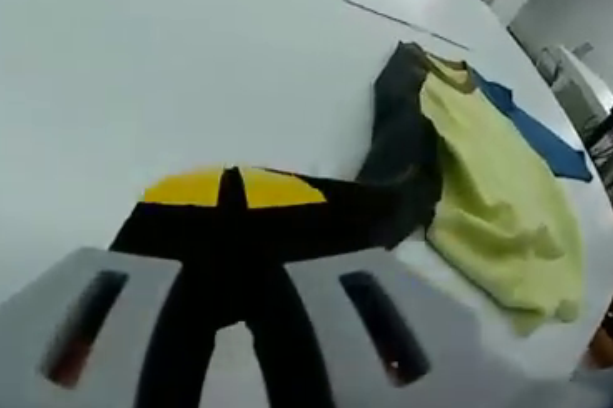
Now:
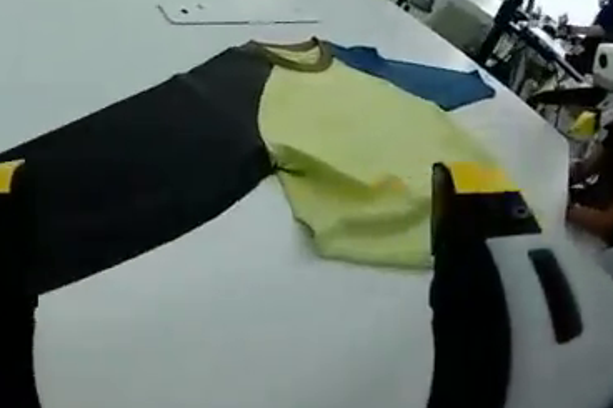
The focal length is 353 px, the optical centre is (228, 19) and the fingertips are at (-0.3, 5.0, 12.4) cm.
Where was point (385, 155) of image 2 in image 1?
[504, 184]
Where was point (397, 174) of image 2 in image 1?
[511, 204]
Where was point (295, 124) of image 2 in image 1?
[440, 126]
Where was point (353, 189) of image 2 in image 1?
[474, 200]
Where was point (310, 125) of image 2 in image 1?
[451, 133]
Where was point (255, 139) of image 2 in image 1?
[409, 123]
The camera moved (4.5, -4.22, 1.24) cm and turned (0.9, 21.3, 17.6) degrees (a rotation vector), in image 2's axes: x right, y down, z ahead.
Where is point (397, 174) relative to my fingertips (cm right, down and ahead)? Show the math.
Same point in image 1: (511, 204)
Lens distortion: noticeable, but triangulation still works here
Without the rotation = (511, 204) rotated by (-0.9, -21.3, -17.6) degrees = (373, 115)
Parallax in y = 115 - 174 = -59 px
Pixels from centre = 115 - 19 = 96 px
Depth = (focal length * move down - pixels from centre * move ahead) / parallax = (353 * (-4.22) - 96 * 1.24) / (-59) = (-1489.66 - 119.04) / (-59) = -1608.7 / (-59) = 27.3 cm
Right of the camera: about 15.5 cm
Down from the camera: about 14.1 cm
From the fingertips = (right, down, depth) - fingertips = (15.5, 14.1, 27.3) - (-0.3, 5.0, 12.4) = (15.8, 9.1, 14.9) cm
Between the fingers? no
